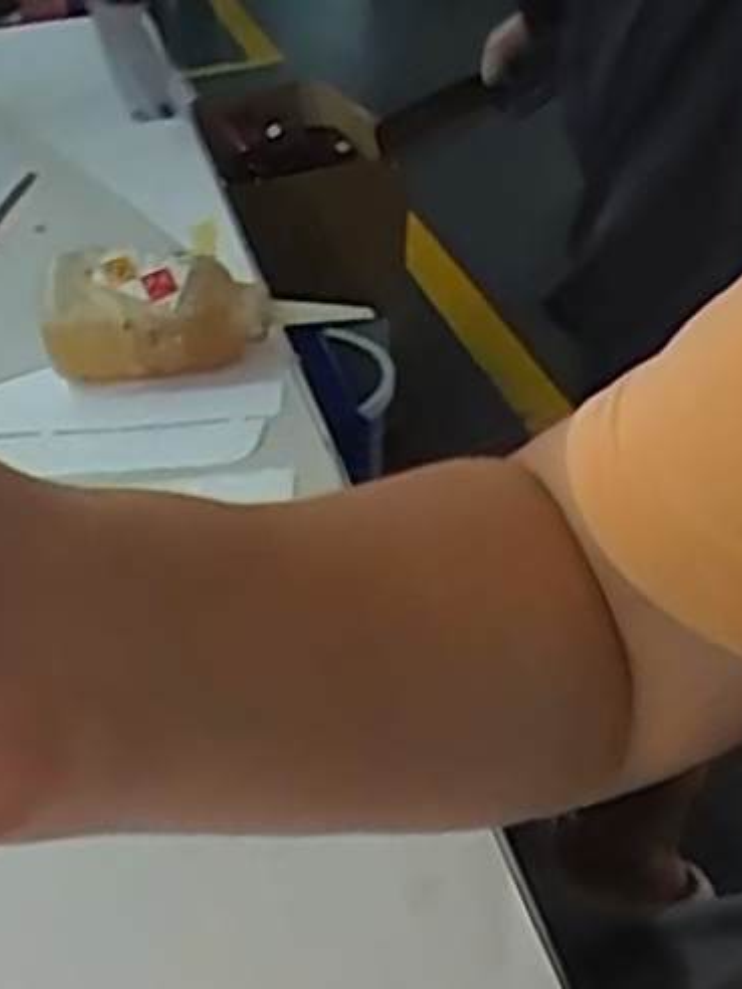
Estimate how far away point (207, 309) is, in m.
0.62
